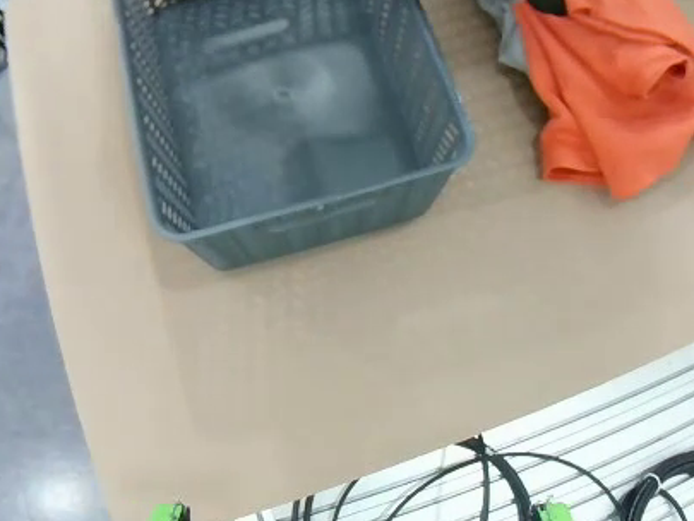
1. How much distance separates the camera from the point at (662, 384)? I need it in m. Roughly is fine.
0.63 m
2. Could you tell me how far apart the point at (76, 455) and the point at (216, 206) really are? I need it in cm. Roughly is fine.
108 cm
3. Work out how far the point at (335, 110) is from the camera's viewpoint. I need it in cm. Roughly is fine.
55 cm
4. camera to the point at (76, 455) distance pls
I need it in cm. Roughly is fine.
133 cm
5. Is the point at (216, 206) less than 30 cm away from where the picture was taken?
No
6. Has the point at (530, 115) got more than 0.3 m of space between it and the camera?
Yes
